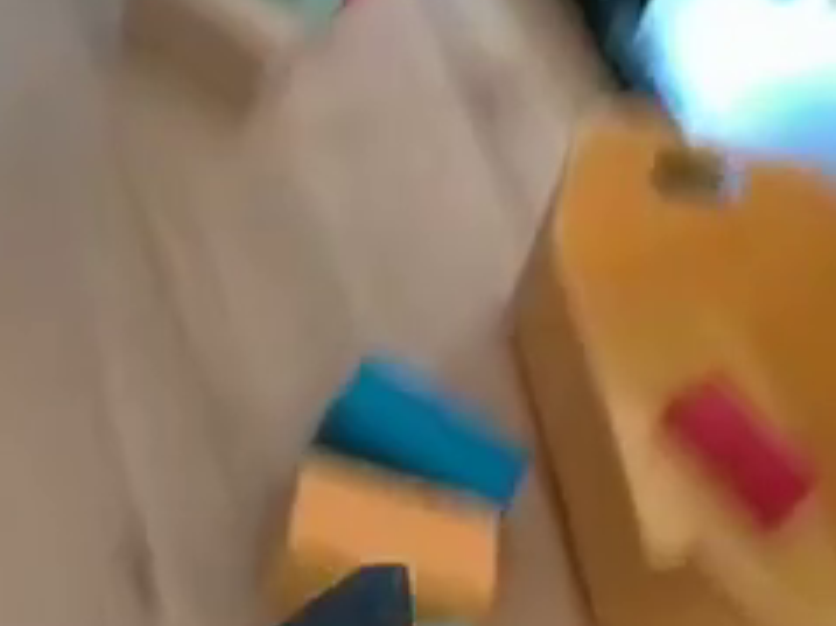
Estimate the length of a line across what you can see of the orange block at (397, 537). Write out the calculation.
Actual span ≈ 5.9 cm
Edge pixels: (289, 529), (494, 545)
Span in the image = sqrt((494 - 289)^2 + (545 - 529)^2) = 206 px
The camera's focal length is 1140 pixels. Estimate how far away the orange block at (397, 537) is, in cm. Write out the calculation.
Depth = focal length * actual span / span in the image = 1140 * 5.9 / 206 = 32.7 cm
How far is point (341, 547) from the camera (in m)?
0.303
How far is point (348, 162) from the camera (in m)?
0.444
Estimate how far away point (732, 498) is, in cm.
42.9
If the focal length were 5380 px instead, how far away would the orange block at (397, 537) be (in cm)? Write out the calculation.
Depth = focal length * actual span / span in the image = 5380 * 5.9 / 206 = 154.1 cm
